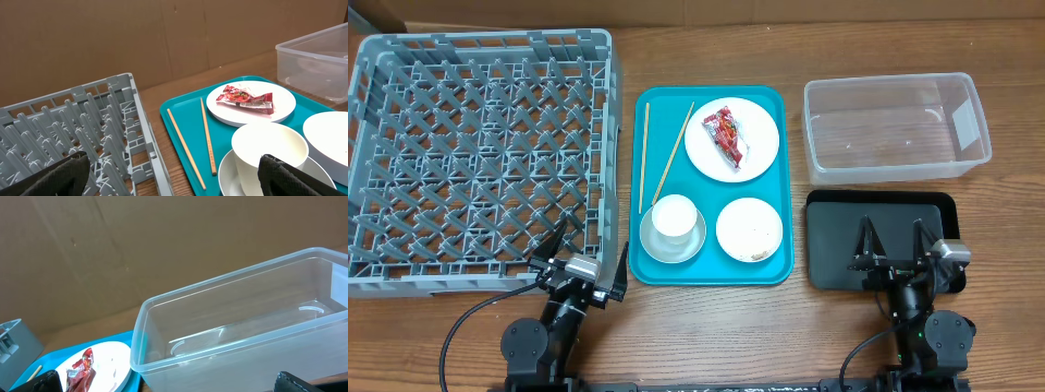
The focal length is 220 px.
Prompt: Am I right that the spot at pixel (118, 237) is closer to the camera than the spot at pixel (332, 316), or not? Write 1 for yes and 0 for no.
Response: 0

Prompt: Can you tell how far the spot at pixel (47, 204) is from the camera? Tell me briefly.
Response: Around 53.9 centimetres.

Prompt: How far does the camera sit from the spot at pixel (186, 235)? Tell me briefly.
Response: About 57.8 centimetres.

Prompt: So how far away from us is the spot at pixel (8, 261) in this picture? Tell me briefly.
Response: About 59.9 centimetres.

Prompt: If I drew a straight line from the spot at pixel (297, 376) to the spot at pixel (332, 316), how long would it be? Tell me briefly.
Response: Somewhere around 8.8 centimetres.

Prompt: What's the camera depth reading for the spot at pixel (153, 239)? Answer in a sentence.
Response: I'd estimate 58.1 centimetres.

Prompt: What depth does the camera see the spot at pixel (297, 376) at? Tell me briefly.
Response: 27.3 centimetres or so.

